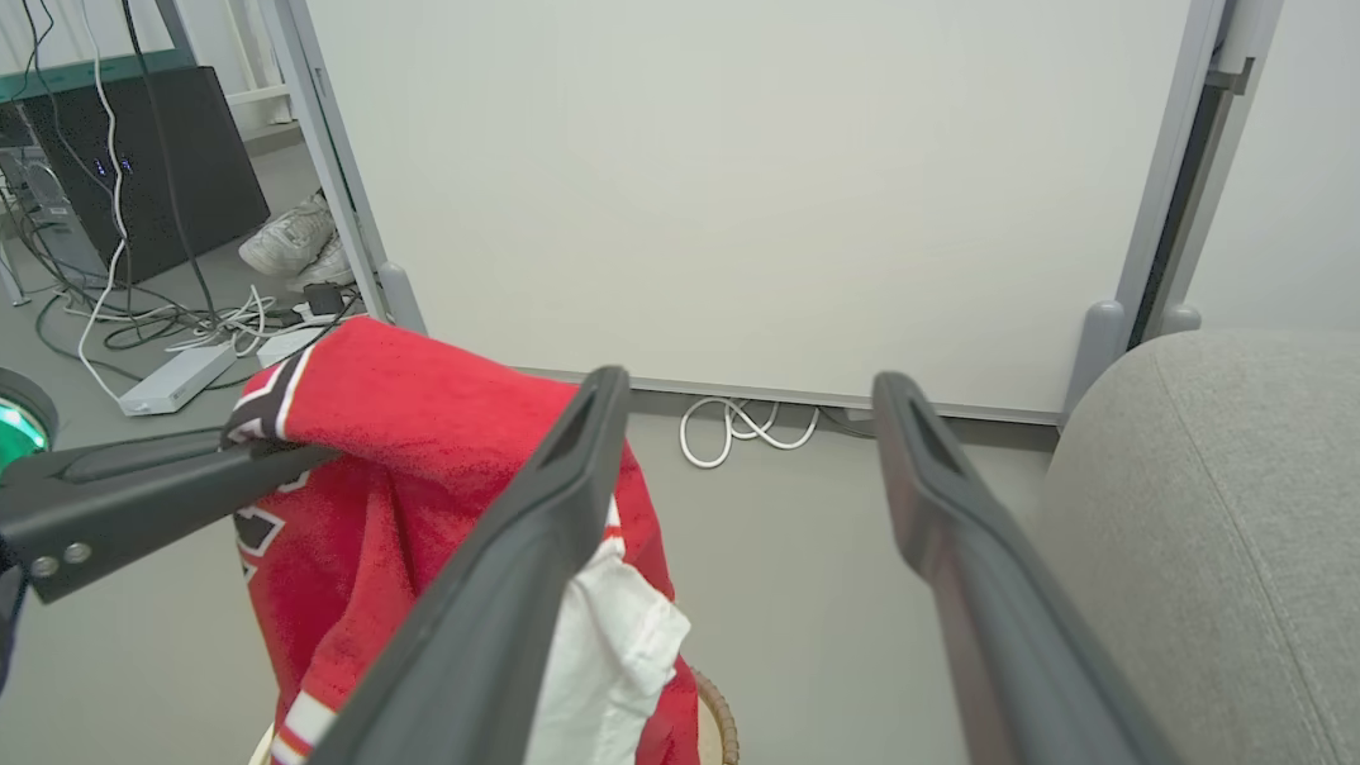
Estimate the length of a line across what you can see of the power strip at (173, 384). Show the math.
Actual span ≈ 20.3 cm
Edges: (132, 416), (228, 343)
Span in the image = √((228 - 132)² + (416 - 343)²) = 121 px
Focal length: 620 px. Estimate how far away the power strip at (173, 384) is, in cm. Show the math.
Depth = focal length × actual span / span in the image = 620 × 20.3 / 121 = 104.0 cm
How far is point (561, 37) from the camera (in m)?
0.676
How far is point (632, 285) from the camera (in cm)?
82.4
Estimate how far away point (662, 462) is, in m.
0.855
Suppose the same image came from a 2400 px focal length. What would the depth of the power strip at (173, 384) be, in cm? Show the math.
Depth = focal length × actual span / span in the image = 2400 × 20.3 / 121 = 402.6 cm
